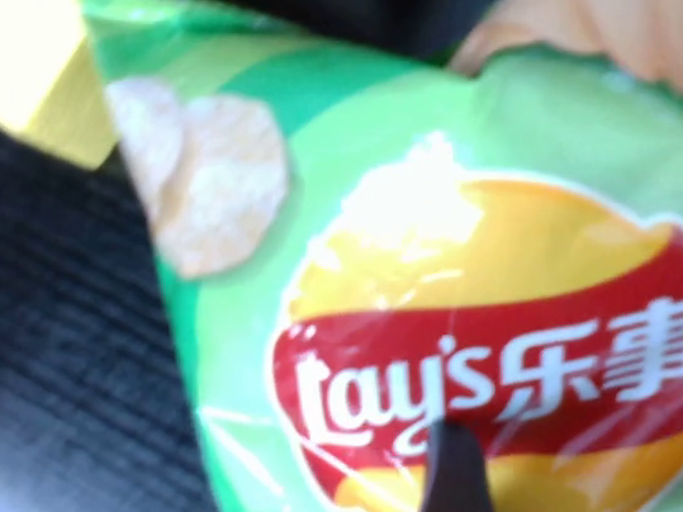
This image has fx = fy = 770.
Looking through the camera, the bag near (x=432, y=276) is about 4.2 in away.
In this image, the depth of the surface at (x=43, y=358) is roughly 7.5 in.
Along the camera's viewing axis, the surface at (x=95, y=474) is 7.3 in out.
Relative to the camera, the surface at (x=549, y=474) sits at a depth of 4.3 in.
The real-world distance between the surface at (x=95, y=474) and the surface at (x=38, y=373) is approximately 1.1 in.
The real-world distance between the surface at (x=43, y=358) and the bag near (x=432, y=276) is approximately 4.8 in.
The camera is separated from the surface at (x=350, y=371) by 4.3 in.
